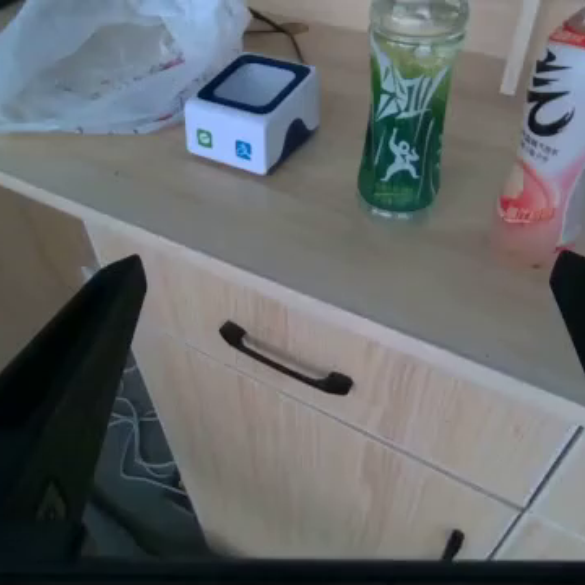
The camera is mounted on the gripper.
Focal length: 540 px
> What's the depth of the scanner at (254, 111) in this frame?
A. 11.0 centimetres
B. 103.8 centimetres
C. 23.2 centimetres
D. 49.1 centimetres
D
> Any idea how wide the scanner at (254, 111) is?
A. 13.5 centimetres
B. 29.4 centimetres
A
